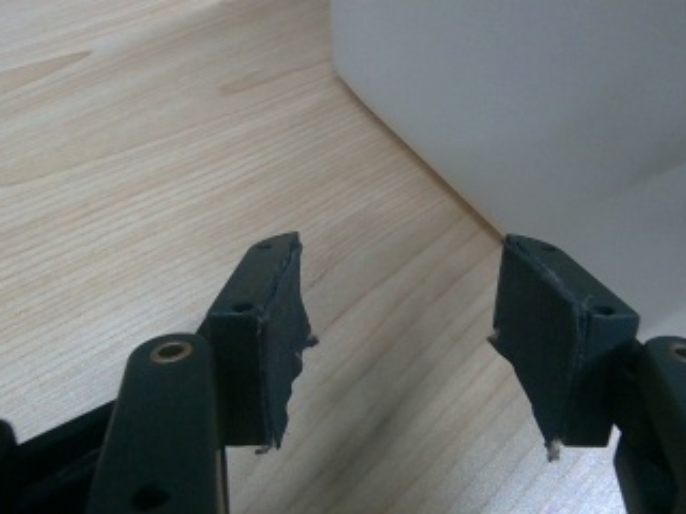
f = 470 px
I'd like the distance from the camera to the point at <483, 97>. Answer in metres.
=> Roughly 0.124 metres.
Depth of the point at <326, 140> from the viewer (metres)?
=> Approximately 0.176 metres.
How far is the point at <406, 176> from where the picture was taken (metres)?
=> Approximately 0.168 metres.
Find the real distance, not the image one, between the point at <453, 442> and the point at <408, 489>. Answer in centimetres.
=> Looks like 1.7 centimetres.
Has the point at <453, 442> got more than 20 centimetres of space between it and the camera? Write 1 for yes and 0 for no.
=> 0
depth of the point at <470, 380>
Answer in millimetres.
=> Around 130 millimetres.
